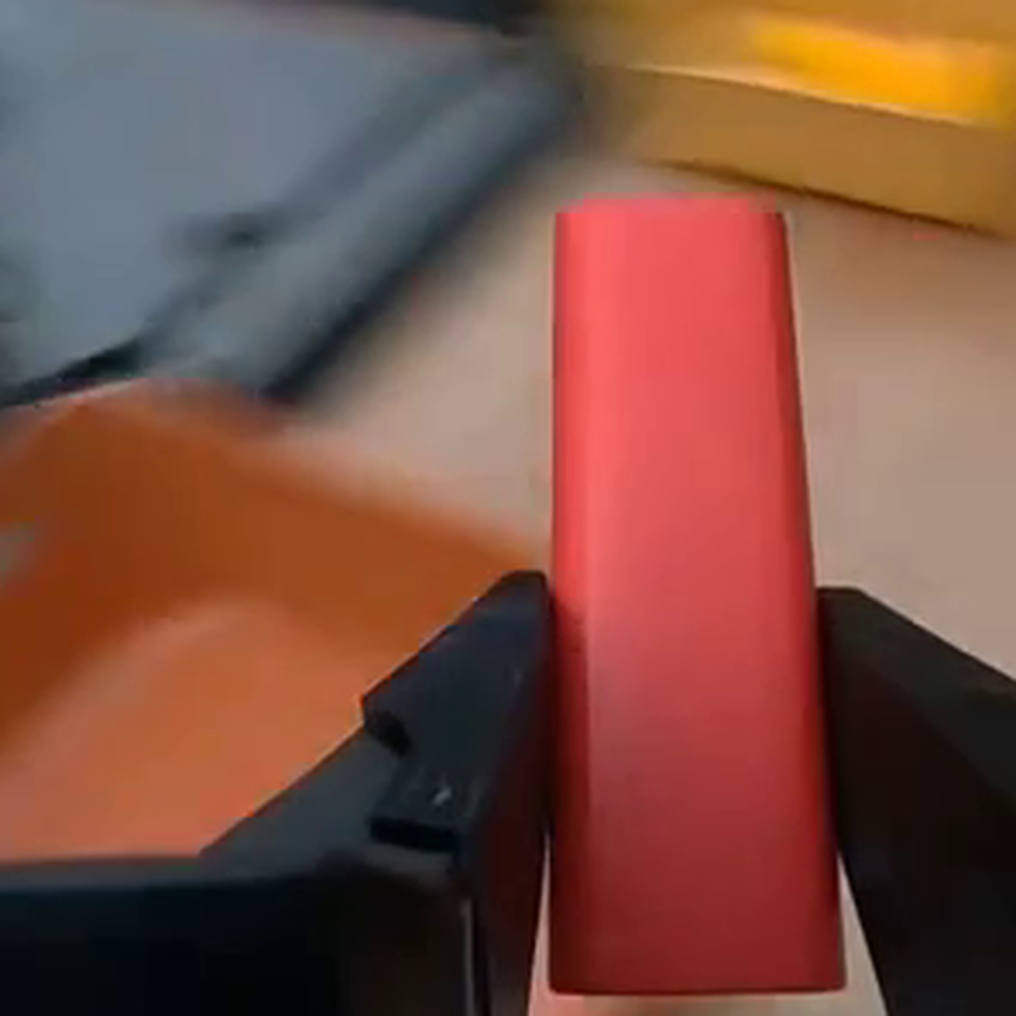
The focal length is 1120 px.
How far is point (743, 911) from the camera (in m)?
0.088
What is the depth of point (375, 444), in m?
0.372
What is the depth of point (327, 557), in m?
0.284
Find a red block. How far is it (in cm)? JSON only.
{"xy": [695, 842], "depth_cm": 9.0}
